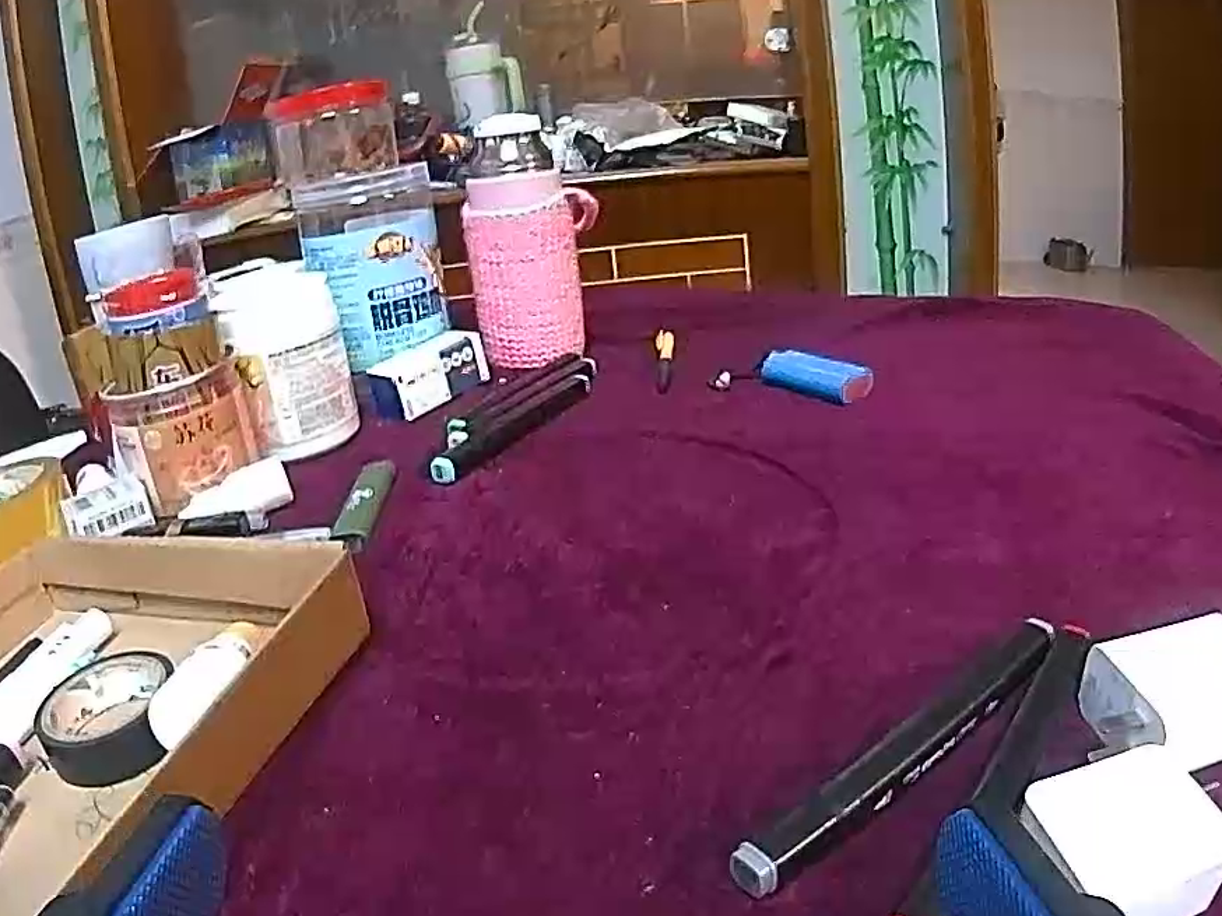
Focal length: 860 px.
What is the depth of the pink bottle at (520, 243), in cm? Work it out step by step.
Physical size: about 7.8 cm
Edges: (464, 243), (576, 243)
Size in the image = 576 - 464 = 112 px
Depth = focal length * physical size / size in the image = 860 * 7.8 / 112 = 59.9 cm
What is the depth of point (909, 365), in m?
0.547
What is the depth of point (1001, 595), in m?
0.303
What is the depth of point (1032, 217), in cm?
387.1
